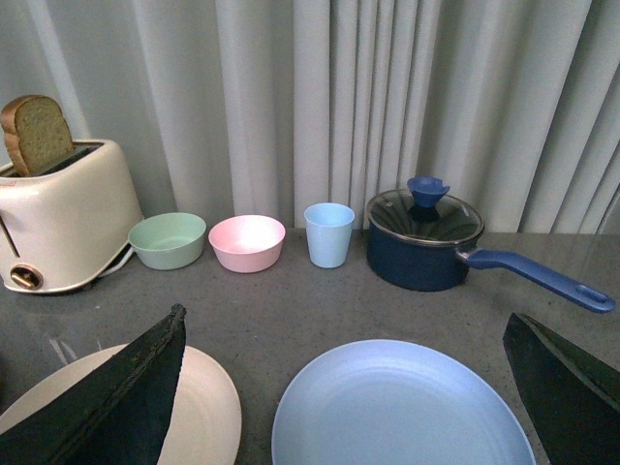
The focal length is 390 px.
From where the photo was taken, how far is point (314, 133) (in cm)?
61.6

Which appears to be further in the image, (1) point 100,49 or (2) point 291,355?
(1) point 100,49

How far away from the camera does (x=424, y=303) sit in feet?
1.761

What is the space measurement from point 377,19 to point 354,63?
0.063 m

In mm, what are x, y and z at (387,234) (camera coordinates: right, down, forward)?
(107, -3, 535)

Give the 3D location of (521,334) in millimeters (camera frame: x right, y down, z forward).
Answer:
(51, 24, 93)

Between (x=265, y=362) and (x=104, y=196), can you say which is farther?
(x=104, y=196)

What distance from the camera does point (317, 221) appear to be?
2.066 ft

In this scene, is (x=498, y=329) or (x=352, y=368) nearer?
(x=352, y=368)

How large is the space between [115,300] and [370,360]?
1.176ft

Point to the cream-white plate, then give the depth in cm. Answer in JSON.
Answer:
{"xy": [208, 407], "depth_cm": 37.1}

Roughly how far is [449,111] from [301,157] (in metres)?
0.251

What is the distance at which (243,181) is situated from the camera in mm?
657

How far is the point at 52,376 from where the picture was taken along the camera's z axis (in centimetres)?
38.0

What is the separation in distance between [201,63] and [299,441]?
21.44 inches

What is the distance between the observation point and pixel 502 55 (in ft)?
1.857

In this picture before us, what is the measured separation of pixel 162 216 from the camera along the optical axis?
0.656 meters

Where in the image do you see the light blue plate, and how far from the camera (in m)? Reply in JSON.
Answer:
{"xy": [402, 412], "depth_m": 0.381}

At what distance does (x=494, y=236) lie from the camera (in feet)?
2.315
